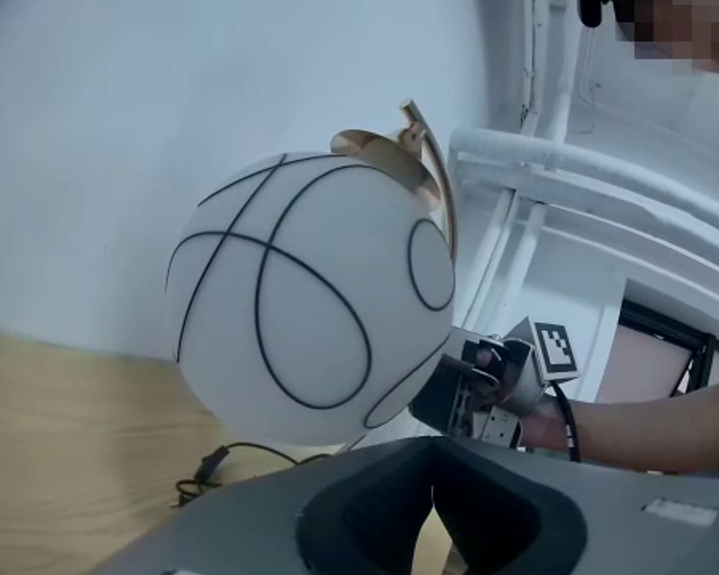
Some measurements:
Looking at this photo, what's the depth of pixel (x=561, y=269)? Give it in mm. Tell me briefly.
That's 1072 mm.
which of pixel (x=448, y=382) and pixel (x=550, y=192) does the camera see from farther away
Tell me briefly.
Pixel (x=550, y=192).
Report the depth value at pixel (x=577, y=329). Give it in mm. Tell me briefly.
I'd say 934 mm.
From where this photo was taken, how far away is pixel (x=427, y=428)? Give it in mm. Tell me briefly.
999 mm, roughly.
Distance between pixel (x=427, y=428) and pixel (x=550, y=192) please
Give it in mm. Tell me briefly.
About 1375 mm apart.
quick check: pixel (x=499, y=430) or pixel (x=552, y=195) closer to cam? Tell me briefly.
I'd say pixel (x=499, y=430).
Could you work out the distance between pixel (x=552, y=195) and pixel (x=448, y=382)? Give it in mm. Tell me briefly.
Just about 1316 mm.
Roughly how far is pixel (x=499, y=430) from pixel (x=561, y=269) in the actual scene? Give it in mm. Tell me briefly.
approx 1398 mm
